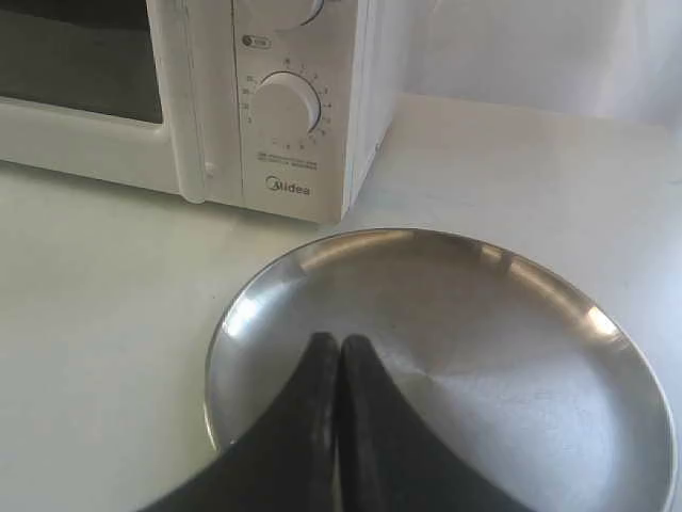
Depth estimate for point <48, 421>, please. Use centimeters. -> 29.2
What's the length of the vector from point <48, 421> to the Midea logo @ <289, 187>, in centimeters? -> 22.5
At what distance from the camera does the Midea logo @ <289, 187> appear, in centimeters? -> 41.9
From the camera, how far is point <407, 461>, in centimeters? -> 7.1
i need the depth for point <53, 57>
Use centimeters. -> 41.4
